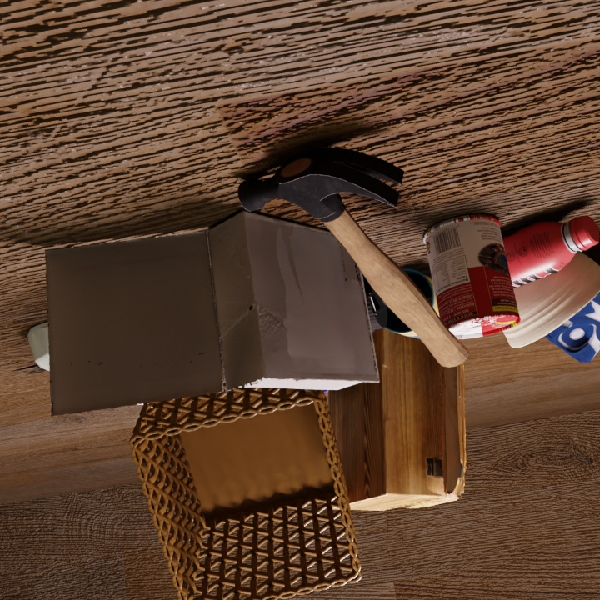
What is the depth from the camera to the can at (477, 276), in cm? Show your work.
Opposite edges: (457, 217), (481, 337)
Actual size parallel to the image plane ~ 13.6 cm
Size in pixels = sqrt((481 - 457)**2 + (337 - 217)**2) = 122 px
Focal length ~ 760 px
Distance from the camera = focal length * actual size / size in pixels = 760 * 13.6 / 122 = 84.7 cm
